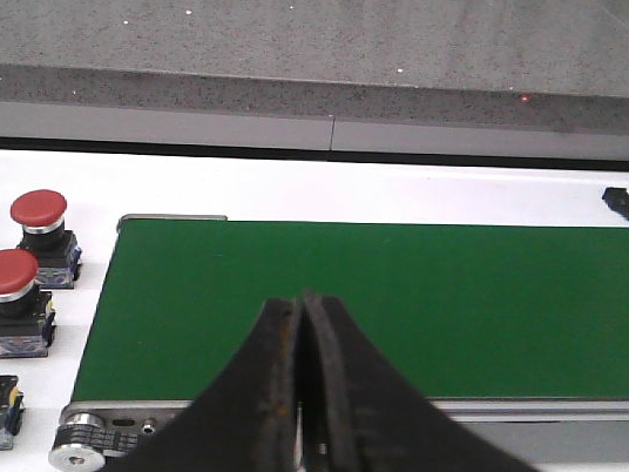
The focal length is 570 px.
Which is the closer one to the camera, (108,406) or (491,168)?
(108,406)

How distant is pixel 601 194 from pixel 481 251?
0.27m

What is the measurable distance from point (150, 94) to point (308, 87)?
6.06 inches

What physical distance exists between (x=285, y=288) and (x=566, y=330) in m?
0.18

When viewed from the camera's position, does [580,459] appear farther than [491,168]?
No

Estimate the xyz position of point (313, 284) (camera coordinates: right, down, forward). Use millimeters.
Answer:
(0, 33, 390)

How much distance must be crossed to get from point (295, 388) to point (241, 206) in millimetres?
465

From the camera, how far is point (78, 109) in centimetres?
56.3

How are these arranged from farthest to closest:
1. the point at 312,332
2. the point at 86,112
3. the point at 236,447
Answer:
the point at 86,112, the point at 312,332, the point at 236,447

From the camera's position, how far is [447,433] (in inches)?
2.79

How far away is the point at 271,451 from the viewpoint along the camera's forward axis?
65 millimetres

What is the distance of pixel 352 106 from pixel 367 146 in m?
0.06

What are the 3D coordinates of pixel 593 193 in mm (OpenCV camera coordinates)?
(293, -46, 618)

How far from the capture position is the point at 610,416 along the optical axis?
1.145 feet

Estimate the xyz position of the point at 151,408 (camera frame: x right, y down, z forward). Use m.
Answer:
(-0.087, 0.091, 0.312)

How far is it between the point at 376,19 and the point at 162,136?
0.978 ft

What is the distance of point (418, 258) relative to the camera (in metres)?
0.42

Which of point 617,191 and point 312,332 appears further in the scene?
point 617,191

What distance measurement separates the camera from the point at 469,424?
0.35 m

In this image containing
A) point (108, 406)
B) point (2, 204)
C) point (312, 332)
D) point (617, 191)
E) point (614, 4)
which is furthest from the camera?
point (614, 4)

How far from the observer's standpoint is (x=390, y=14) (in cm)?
70.3

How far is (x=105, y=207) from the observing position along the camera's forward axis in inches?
20.85

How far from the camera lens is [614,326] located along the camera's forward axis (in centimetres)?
38.3
